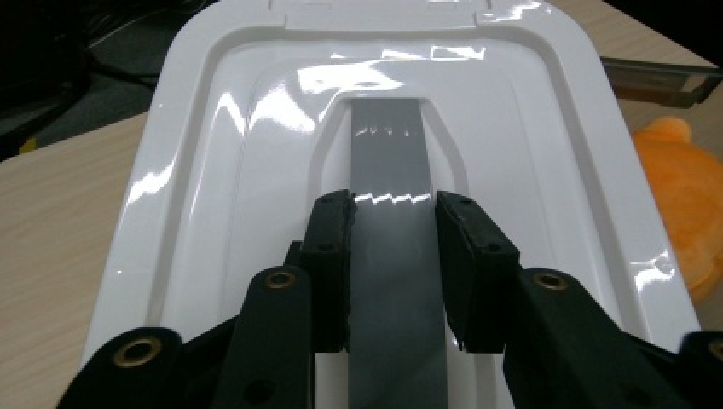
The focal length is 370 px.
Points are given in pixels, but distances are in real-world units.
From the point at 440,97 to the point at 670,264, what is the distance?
8.2cm

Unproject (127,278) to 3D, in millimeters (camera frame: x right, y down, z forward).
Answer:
(-59, 19, 93)

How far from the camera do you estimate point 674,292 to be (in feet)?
0.31

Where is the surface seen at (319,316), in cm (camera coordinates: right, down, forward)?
(-0.9, 2.3, 7.6)

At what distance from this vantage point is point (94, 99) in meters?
1.38

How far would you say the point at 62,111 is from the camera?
1.34 m

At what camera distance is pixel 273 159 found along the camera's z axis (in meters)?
0.12

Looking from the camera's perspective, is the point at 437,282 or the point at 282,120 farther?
the point at 282,120

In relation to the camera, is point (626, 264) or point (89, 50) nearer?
point (626, 264)

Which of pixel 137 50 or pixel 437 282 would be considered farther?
pixel 137 50

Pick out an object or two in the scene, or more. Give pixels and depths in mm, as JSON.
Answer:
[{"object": "orange plush toy", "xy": [681, 205], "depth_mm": 210}, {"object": "white container lid", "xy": [256, 128], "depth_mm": 126}]

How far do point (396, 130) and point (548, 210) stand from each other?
0.165ft

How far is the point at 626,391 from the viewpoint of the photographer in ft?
0.15

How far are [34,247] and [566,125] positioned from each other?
16.97 inches

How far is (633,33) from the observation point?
0.49 m

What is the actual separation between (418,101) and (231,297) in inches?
3.22

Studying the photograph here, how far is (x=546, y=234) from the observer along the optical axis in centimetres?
10.4

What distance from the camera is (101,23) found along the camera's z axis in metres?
1.64
